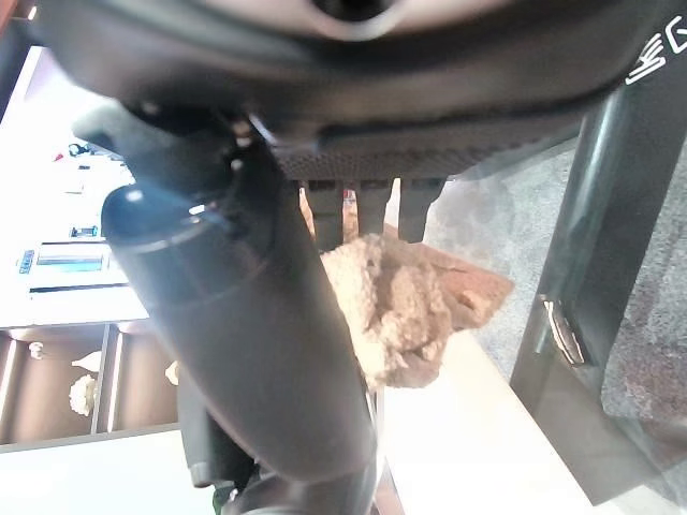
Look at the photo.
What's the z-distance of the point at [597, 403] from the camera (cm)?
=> It's roughly 29.3 cm from the lens.
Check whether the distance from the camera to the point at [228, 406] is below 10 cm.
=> yes
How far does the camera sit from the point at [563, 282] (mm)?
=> Approximately 308 mm.
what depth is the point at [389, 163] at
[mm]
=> 74 mm.
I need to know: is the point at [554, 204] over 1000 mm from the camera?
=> no
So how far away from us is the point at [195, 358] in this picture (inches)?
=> The camera is 2.6 in from the point at [195, 358].
